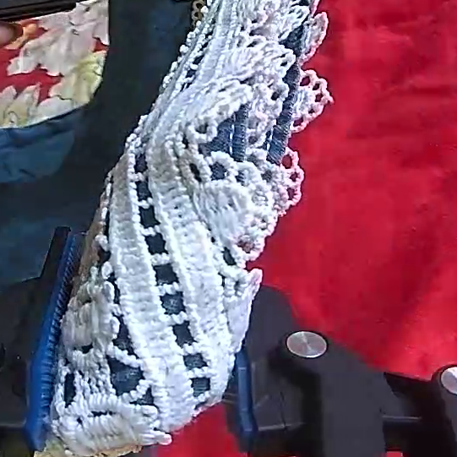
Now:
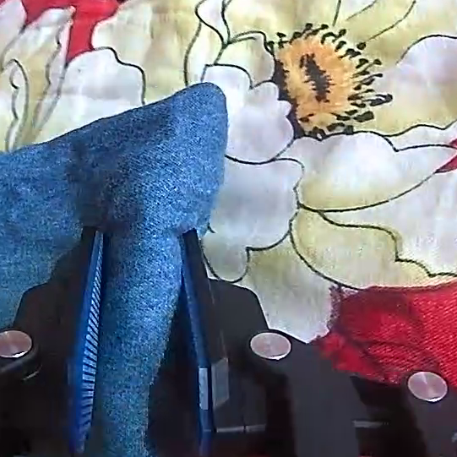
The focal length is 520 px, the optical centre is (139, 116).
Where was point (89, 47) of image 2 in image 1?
[47, 97]
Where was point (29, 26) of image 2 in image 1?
[18, 95]
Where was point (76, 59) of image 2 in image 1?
[41, 102]
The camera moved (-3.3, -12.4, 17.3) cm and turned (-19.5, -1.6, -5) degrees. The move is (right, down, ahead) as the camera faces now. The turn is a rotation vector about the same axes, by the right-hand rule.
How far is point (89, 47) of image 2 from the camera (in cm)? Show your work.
Match in image 1: (47, 97)
Lens distortion: small
Without the rotation = (47, 97) rotated by (19.5, 1.6, 5) degrees = (66, -97)
Shift in y = -97 − 47 = -144 px
Pixels from centre = -97 − 116 = -213 px
Depth = (focal length × move down − pixels from centre × move ahead) / shift = (520 × (-12.4) − (-213) × 17.3) / (-144) = (-6448 − (-3684.9)) / (-144) = -2763.1 / (-144) = 19.2 cm
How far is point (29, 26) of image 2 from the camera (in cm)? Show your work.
Match in image 1: (18, 95)
Lens distortion: small
Without the rotation = (18, 95) rotated by (19.5, 1.6, 5) degrees = (35, -102)
Shift in y = -102 − 26 = -128 px
Pixels from centre = -102 − 116 = -218 px
Depth = (focal length × move down − pixels from centre × move ahead) / shift = (520 × (-12.4) − (-218) × 17.3) / (-128) = (-6448 − (-3771.4)) / (-128) = -2676.6 / (-128) = 20.9 cm
